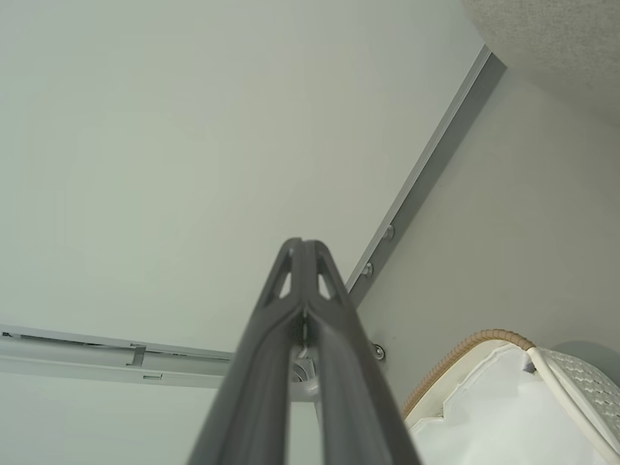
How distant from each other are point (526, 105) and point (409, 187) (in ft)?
0.78

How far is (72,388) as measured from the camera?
67.5cm

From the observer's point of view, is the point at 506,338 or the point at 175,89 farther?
the point at 175,89

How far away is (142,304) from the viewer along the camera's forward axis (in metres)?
0.79

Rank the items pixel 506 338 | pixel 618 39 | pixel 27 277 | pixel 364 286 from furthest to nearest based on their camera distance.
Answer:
pixel 364 286 → pixel 27 277 → pixel 506 338 → pixel 618 39

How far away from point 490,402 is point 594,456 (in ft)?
0.40

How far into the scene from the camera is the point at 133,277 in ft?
2.45

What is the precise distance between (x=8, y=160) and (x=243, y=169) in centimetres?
37.7

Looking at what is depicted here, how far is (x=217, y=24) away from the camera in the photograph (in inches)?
20.62

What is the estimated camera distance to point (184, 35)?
523 mm

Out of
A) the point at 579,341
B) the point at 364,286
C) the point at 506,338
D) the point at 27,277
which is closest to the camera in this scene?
the point at 506,338

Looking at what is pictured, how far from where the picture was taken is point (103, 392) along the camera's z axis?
693 mm

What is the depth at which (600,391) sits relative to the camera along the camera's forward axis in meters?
0.36

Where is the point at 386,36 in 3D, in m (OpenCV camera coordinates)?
(0.119, -0.307, 0.577)

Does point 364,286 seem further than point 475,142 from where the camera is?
Yes

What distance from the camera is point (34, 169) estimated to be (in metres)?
0.58

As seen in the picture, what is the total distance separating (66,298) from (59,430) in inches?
9.79

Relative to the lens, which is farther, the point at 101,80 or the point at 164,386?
the point at 164,386

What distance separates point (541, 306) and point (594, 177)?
7.16 inches

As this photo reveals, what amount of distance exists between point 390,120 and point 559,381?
47.0 cm

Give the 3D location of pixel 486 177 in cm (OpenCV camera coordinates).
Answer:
(30.4, -9.4, 65.5)

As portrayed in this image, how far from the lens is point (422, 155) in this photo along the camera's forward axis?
28.15 inches

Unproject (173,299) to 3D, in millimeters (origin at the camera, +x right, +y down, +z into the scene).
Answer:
(-296, 147, 800)
